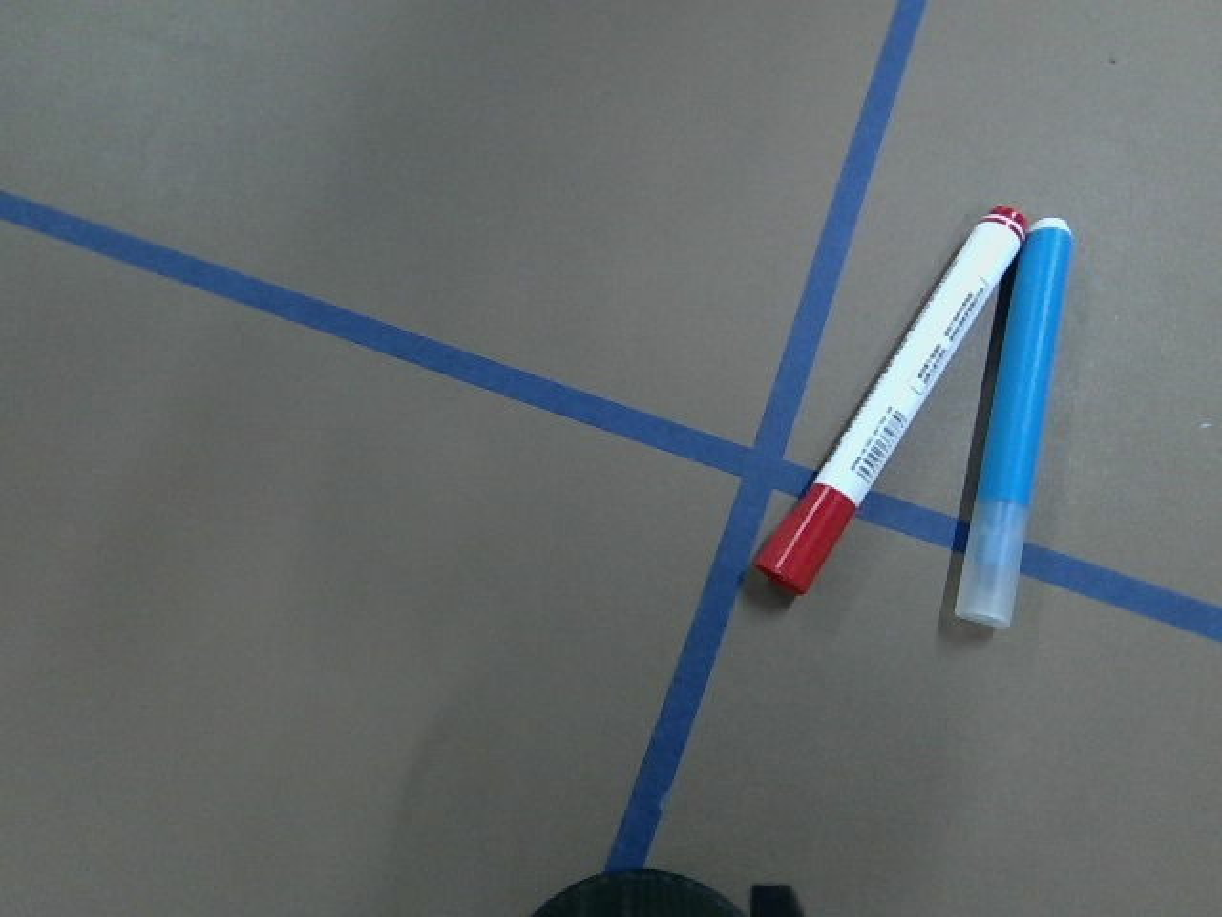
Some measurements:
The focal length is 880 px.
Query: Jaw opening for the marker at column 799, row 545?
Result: My estimate is 0.015 metres.
